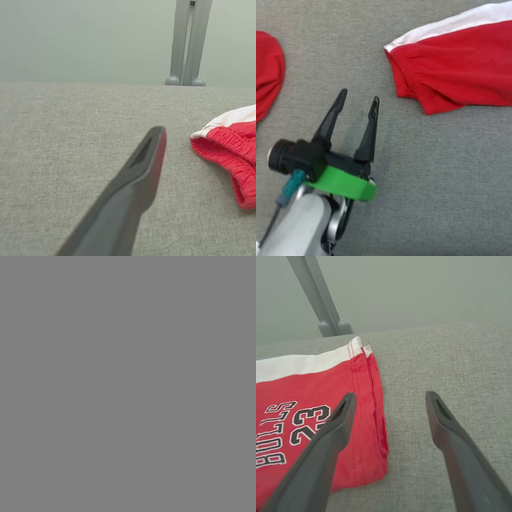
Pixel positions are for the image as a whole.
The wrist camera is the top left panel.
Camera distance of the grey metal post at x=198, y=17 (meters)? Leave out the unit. 0.572
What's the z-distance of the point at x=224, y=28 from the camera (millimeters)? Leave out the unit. 583
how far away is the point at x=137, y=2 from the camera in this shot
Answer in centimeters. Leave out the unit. 56.9
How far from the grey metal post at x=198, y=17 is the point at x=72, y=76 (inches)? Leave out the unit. 13.4
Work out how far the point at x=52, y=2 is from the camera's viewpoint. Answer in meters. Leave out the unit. 0.581
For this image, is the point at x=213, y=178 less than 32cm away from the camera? yep
